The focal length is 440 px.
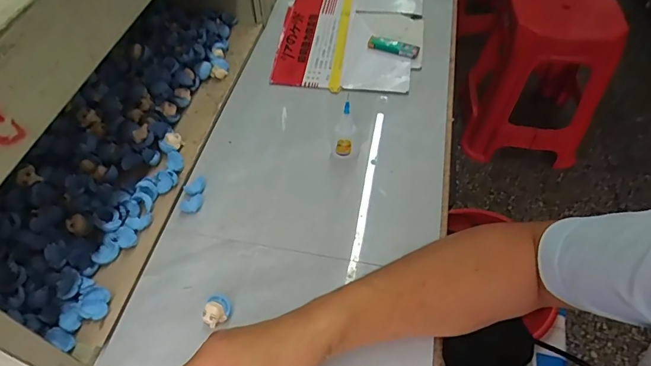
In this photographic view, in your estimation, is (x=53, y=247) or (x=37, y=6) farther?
(x=53, y=247)

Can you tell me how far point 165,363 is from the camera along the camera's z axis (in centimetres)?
41.1

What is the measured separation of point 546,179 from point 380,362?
1192 mm

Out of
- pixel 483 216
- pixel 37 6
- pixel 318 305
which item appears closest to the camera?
pixel 37 6

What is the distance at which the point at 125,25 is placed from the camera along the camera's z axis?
0.38 meters

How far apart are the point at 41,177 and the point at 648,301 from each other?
23.14 inches

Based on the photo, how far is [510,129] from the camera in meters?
1.37

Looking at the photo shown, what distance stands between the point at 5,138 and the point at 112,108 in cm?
31.7

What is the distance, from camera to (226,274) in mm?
470

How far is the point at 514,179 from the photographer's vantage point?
55.05 inches

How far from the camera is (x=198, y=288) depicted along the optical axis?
18.13 inches

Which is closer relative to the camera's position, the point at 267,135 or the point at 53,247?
the point at 53,247

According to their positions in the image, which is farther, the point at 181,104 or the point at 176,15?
the point at 176,15

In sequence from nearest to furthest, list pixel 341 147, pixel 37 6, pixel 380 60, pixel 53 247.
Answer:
pixel 37 6
pixel 53 247
pixel 341 147
pixel 380 60

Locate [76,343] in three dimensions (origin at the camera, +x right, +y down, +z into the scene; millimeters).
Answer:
(-234, 151, 414)

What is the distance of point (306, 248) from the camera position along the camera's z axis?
0.49 metres

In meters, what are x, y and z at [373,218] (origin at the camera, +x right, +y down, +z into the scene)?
(0.055, 0.040, 0.502)

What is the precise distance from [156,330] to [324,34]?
0.49m

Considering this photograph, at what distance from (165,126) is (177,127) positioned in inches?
0.87

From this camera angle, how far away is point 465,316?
40.8 cm

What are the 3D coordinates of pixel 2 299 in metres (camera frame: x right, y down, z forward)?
(-0.305, 0.110, 0.416)

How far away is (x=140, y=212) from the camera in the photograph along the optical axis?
0.50 meters

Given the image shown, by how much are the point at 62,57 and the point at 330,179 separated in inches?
12.28
